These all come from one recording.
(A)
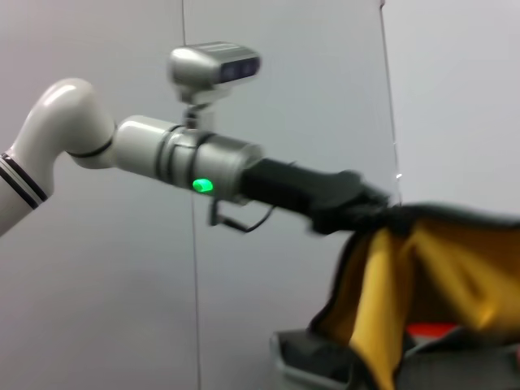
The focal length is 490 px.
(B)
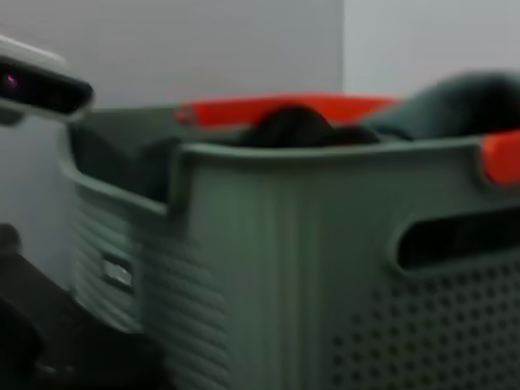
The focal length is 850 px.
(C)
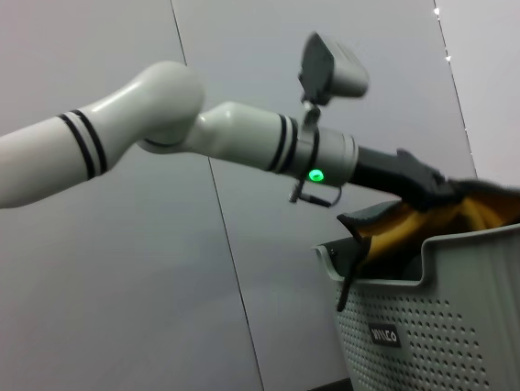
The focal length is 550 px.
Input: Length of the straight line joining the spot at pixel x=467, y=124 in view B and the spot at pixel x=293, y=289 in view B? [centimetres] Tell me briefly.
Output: Roughly 13.4 cm in a straight line.
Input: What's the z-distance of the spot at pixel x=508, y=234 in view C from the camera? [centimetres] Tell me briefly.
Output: It's roughly 38.6 cm from the lens.
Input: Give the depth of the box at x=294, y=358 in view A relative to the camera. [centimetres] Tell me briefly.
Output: 65.5 cm from the camera.
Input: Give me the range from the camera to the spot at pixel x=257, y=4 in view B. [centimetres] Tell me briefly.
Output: Around 81.8 cm.
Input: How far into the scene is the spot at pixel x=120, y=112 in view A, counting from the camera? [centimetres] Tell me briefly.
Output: About 77.5 cm from the camera.
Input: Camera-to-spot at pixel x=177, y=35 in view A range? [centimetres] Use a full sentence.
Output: The camera is 81.6 cm from the spot at pixel x=177, y=35 in view A.
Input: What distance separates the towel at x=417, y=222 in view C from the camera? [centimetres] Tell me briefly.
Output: Close to 50.8 cm.
